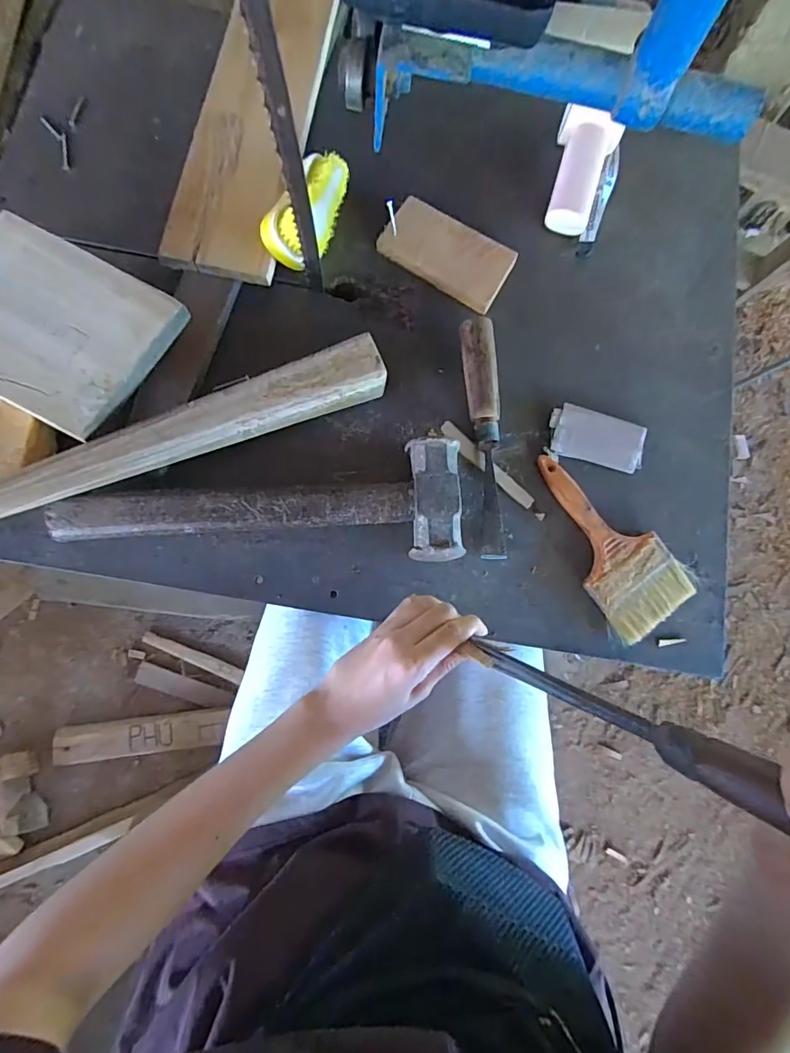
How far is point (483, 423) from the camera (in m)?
0.456
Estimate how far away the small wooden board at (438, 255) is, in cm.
50.4
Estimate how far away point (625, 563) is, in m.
0.461
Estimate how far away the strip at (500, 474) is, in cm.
47.9
